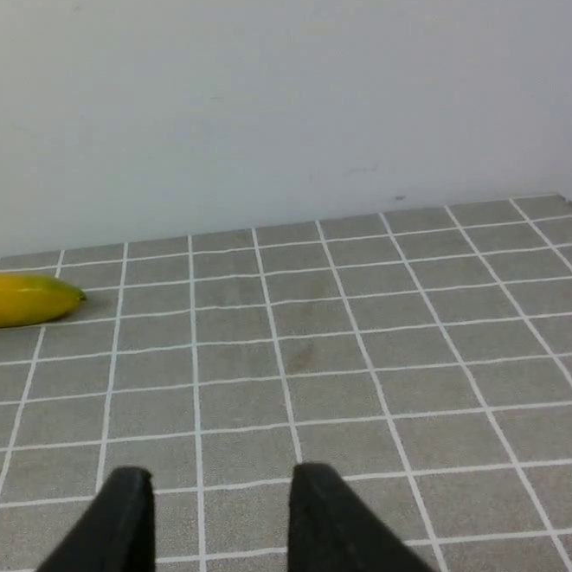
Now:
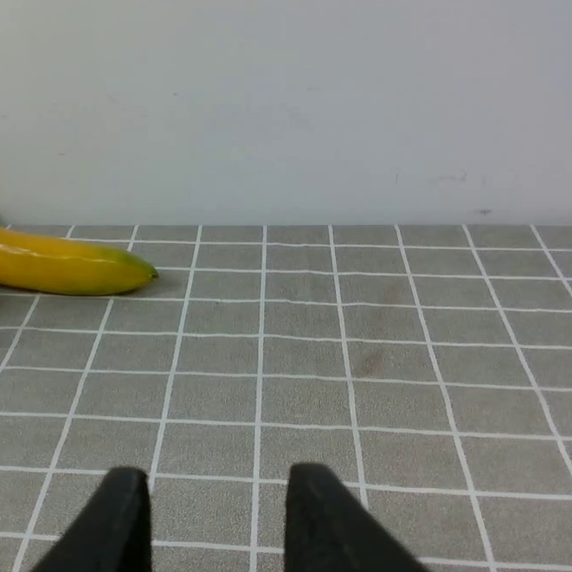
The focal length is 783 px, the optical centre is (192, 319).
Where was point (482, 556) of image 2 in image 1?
[424, 535]
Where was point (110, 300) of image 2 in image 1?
[41, 328]
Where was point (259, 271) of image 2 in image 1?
[187, 281]
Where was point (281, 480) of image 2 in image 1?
[226, 485]
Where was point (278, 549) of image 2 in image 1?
[226, 554]
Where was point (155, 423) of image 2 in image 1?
[96, 445]
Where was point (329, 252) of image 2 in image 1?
[254, 254]
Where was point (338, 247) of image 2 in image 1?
[263, 248]
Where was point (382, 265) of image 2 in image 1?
[306, 261]
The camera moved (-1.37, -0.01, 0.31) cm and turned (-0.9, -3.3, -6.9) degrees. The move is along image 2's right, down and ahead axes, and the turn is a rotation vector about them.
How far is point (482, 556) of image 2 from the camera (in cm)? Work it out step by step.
Match in image 1: (424, 535)
Lens distortion: small
Corrected for the turn = (424, 535) rotated by (0.9, 3.3, 6.9) degrees = (445, 555)
Parallax in x = 445 - 482 = -37 px
Pixels from centre = 445 - 192 = 253 px
Depth = (focal length * move right - pixels from centre * move ahead) / parallax = (783 * (-1.37) - 253 * 0.31) / (-37) = (-1072.71 - 78.43) / (-37) = -1151.14 / (-37) = 31.1 cm
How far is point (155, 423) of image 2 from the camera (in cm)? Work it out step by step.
Match in image 1: (96, 445)
Lens distortion: small
Corrected for the turn = (96, 445) rotated by (0.9, 3.3, 6.9) degrees = (128, 422)
Parallax in x = 128 - 155 = -27 px
Pixels from centre = 128 - 192 = -64 px
Depth = (focal length * move right - pixels from centre * move ahead) / parallax = (783 * (-1.37) - (-64) * 0.31) / (-27) = (-1072.71 - (-19.84)) / (-27) = -1052.87 / (-27) = 39.0 cm
